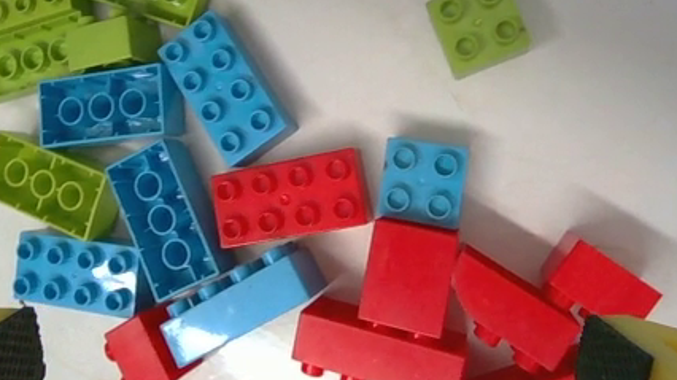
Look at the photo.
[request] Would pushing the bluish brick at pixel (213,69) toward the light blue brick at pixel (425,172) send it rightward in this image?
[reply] yes
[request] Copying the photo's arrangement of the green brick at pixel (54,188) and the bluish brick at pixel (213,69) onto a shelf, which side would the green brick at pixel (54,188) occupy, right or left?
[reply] left
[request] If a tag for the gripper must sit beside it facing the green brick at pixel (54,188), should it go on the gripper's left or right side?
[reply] left
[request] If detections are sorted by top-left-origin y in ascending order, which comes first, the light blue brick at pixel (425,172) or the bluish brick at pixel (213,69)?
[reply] the bluish brick
